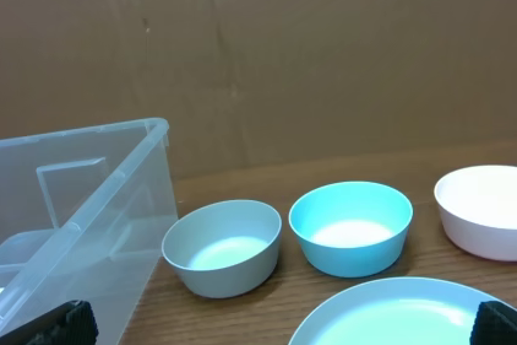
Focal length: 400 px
Seen from the camera, the container at (221, 243) lies at a depth of 44.3 cm.
The arm's lateral step to align the jaws with the blue cup is 7.8 cm to the right.
The arm's lateral step to align the jaws with the container at (221, 243) is 6.6 cm to the left.
